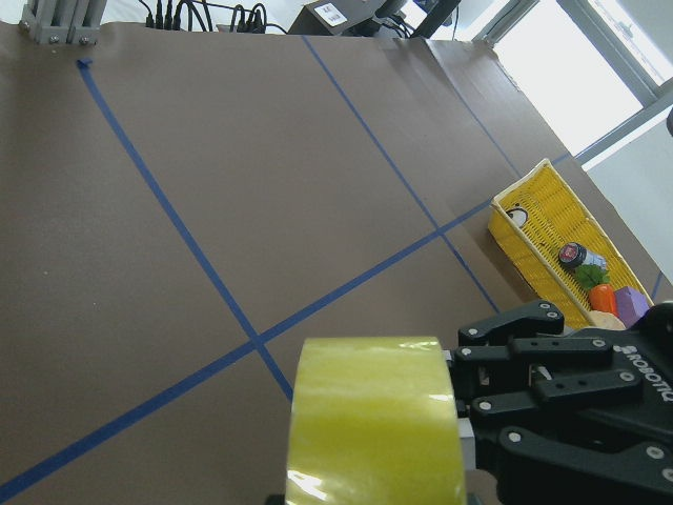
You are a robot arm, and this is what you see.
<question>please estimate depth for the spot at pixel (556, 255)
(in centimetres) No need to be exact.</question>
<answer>94</answer>
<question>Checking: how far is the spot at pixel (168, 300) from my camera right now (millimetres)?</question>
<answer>443</answer>
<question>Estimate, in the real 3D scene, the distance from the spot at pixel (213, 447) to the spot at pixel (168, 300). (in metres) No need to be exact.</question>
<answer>0.13</answer>
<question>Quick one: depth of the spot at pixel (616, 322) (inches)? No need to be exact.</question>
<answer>32</answer>
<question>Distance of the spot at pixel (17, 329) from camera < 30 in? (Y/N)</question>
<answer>Y</answer>
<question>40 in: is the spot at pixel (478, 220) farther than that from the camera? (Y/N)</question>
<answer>N</answer>
